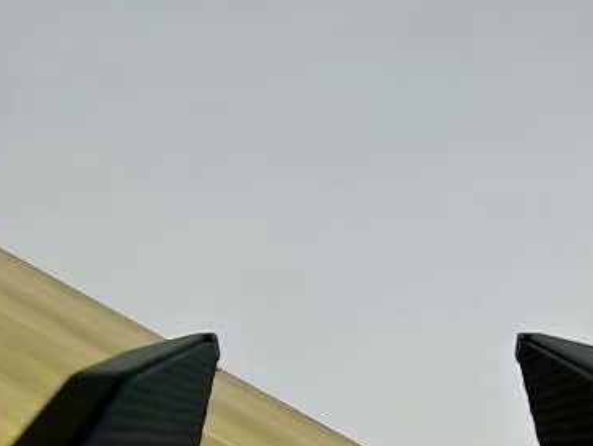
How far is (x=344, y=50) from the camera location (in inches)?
25.68

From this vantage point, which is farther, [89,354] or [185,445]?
[89,354]

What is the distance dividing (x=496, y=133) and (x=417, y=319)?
0.253 metres

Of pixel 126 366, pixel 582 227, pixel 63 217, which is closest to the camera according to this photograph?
pixel 126 366

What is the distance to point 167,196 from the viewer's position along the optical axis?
2.411ft

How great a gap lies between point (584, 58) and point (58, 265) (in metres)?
0.753

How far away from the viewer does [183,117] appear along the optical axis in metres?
0.722

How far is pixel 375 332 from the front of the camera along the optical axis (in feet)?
2.096

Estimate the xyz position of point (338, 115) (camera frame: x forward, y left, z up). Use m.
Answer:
(0.658, -0.056, 0.136)

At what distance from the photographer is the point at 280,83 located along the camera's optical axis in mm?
679

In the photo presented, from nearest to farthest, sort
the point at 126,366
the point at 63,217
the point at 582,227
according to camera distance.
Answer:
the point at 126,366, the point at 582,227, the point at 63,217

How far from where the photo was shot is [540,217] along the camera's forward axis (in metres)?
0.579

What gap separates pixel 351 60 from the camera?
651 millimetres

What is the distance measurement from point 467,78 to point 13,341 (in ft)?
1.942

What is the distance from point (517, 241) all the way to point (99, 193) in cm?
58.4

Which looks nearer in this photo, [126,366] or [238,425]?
[126,366]

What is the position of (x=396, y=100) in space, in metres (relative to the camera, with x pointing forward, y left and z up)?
(0.635, -0.127, 0.152)

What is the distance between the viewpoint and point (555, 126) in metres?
0.574

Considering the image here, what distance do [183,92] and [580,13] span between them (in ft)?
1.646

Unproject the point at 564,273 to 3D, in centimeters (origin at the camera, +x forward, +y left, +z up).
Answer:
(56.7, -33.1, -6.0)

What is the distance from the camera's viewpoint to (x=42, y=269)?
0.789 m

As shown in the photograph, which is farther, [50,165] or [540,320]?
[50,165]

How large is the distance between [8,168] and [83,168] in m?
0.119
